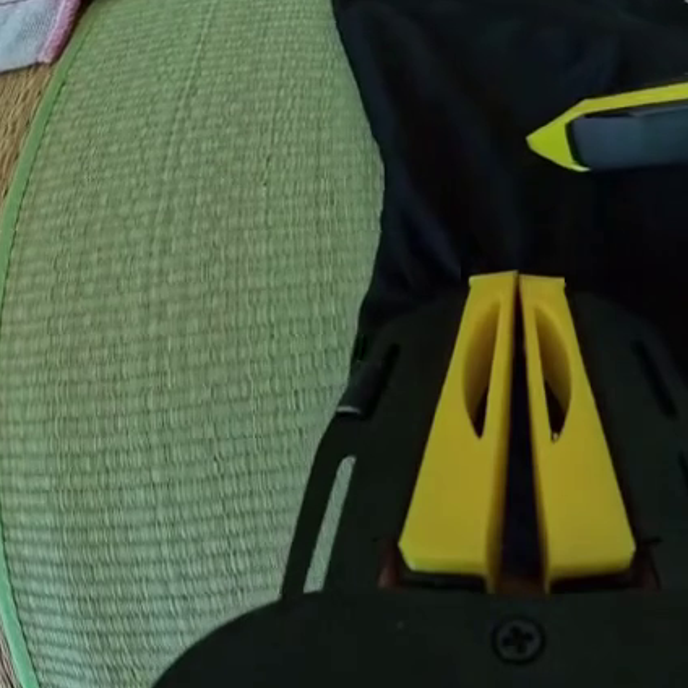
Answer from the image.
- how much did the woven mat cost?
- i can't tell the mat's price from a photo.
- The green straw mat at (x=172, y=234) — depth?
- 21.4 centimeters.
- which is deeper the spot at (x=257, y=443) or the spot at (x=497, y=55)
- The spot at (x=497, y=55).
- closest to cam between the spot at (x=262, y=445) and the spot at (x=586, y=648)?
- The spot at (x=586, y=648).
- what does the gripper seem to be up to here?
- it looks like it's handling or getting ready to handle a piece of dark cloth, maybe to fold it.
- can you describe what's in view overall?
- a gripper with two yellow fingers is pointing at a dark piece of cloth lying on a green woven mat. another yellow-edged tool tip pokes in from the right, over the cloth. a bit of pale fabric with a pink edge shows in the top left corner.
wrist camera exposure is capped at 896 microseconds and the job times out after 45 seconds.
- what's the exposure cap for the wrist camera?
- it's capped at 896 microseconds.
